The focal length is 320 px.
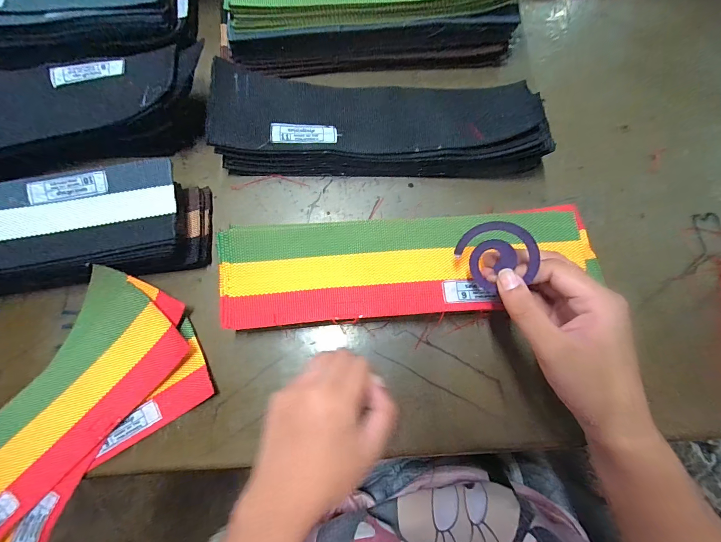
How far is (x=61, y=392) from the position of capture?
0.271m

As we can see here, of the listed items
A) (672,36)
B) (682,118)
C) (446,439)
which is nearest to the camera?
(446,439)

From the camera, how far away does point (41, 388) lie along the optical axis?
0.886 ft

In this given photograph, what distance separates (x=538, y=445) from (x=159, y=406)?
1.024 feet

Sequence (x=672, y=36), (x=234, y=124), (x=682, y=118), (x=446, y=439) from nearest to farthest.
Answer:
(x=446, y=439)
(x=234, y=124)
(x=682, y=118)
(x=672, y=36)

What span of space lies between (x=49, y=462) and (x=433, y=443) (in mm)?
306

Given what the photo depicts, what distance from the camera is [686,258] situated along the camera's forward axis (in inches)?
11.90

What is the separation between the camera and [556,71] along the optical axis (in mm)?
352

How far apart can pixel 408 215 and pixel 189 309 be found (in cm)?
21.9

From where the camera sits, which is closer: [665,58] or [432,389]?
[432,389]

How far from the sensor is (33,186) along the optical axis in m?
0.267

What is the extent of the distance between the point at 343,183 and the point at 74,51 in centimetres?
32.4

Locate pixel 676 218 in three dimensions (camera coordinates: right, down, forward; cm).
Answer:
(30.3, -5.0, 31.0)

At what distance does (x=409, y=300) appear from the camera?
0.262m

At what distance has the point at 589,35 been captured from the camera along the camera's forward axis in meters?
0.370

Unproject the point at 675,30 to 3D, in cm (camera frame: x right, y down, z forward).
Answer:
(35.6, -27.1, 36.4)

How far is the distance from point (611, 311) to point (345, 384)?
0.574 ft

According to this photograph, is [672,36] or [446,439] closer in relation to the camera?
[446,439]

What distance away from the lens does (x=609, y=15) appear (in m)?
0.374

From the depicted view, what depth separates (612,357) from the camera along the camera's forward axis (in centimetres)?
19.3

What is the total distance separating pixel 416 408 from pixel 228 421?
15.8cm

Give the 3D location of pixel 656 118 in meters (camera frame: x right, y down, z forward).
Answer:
(0.304, -0.156, 0.333)

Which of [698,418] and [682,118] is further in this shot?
[682,118]
